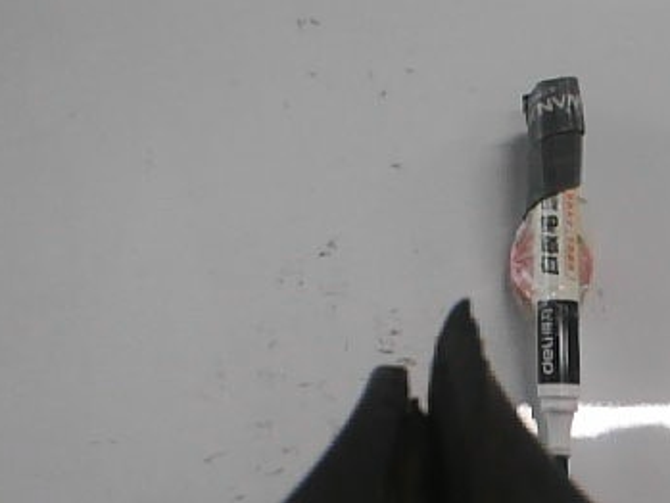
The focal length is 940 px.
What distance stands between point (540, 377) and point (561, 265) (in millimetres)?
38

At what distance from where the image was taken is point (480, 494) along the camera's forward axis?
0.285ft

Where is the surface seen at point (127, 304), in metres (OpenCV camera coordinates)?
(-0.075, 0.019, 0.357)

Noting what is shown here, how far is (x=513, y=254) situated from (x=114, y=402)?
0.496ft

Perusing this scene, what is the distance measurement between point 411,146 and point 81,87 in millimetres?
135

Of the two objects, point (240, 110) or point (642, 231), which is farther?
point (240, 110)

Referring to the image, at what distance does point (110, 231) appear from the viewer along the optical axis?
36.6 cm

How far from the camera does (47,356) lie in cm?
35.7

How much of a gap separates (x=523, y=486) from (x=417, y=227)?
0.863ft

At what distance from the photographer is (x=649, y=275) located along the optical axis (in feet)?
1.09

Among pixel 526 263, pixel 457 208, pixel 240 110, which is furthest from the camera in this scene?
pixel 240 110

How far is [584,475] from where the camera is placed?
319 millimetres

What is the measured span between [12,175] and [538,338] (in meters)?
0.21

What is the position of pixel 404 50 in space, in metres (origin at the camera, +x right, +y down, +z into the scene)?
(0.027, -0.079, 0.368)

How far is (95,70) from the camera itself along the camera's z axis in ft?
1.27

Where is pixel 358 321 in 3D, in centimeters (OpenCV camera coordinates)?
(0.8, 2.5, 34.2)

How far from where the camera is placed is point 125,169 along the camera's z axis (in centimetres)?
37.3

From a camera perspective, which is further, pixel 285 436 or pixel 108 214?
pixel 108 214

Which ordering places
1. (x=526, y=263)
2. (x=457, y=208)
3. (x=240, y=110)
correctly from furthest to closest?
(x=240, y=110) → (x=457, y=208) → (x=526, y=263)

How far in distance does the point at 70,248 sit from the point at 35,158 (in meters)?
0.04

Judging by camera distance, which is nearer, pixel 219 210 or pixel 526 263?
pixel 526 263

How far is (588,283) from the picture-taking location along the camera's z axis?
324 millimetres

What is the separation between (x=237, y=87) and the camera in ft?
1.23
